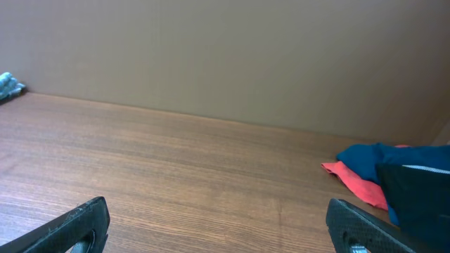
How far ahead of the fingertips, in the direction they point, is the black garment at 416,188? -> ~8.5 in
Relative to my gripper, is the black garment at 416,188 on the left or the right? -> right
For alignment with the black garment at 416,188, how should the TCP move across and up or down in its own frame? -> right: 12.1 in / down: 6.6 in
